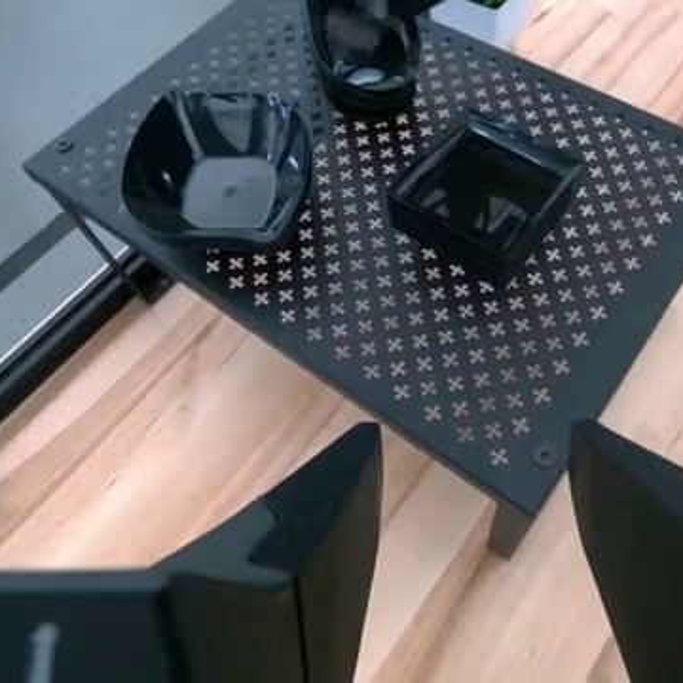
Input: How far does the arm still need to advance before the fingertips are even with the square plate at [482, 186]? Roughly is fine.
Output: Moving straight along its axis, the tool tip reaches the level of the square plate at [482, 186] after 18 cm.
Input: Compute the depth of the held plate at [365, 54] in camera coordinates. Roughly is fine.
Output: The camera is separated from the held plate at [365, 54] by 32 cm.
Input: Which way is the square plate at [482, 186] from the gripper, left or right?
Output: With respect to the fingers, the square plate at [482, 186] is located on the right.
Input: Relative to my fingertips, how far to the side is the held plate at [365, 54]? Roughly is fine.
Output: The side offset from the fingertips to the held plate at [365, 54] works out to 4 cm left.
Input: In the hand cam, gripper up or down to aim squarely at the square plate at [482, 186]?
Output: Aiming the end effector at the square plate at [482, 186] requires, in the camera image, a move up.
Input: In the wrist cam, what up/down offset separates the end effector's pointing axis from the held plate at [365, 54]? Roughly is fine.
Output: Viewed through the wrist-mounted camera, the held plate at [365, 54] is displaced vertically from the gripper's boresight by 9 cm up.
